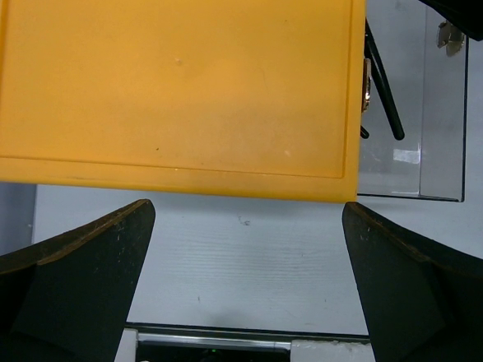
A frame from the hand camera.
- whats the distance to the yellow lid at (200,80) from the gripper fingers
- Approximately 9.3 centimetres
